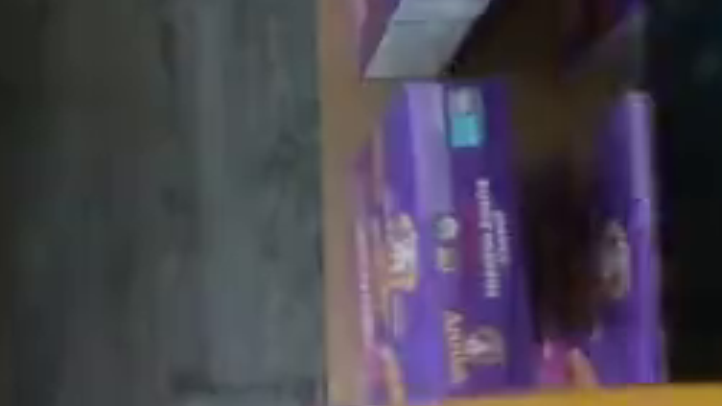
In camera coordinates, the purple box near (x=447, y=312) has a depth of 727 millimetres.
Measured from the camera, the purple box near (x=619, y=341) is 763 millimetres away.
